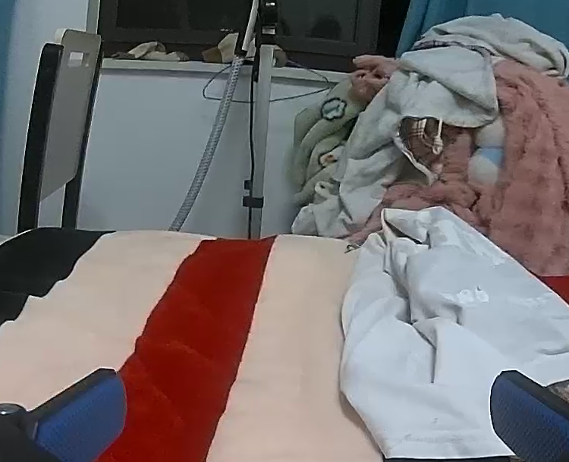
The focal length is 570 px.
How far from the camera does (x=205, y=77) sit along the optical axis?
68.35 inches

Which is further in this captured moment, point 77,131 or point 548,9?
point 548,9

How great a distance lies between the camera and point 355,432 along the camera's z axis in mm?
396

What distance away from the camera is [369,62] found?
1415 mm

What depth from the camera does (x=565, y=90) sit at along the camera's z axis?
1245mm

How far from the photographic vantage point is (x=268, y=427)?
1.306ft

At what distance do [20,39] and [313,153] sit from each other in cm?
109.5

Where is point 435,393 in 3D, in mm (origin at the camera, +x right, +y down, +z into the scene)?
(114, 123, 408)

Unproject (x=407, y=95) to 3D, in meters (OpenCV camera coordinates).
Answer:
(0.280, -0.312, 1.264)

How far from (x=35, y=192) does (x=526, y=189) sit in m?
1.013

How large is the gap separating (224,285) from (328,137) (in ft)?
3.153

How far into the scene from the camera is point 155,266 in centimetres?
61.9

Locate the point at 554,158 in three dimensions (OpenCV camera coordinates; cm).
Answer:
(57.9, -16.0, 112.0)

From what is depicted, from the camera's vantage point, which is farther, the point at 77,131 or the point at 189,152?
the point at 189,152

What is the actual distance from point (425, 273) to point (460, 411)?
0.156 metres

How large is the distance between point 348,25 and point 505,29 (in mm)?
603

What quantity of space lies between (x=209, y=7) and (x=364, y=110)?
2.547 feet

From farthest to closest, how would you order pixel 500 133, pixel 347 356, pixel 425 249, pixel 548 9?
pixel 548 9, pixel 500 133, pixel 425 249, pixel 347 356

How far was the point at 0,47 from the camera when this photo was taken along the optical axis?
65.52 inches

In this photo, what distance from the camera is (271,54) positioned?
1387mm

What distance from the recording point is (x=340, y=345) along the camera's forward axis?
1.692ft

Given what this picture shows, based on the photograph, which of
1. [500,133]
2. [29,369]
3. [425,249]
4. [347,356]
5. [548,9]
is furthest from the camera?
[548,9]

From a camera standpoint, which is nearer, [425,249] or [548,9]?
[425,249]
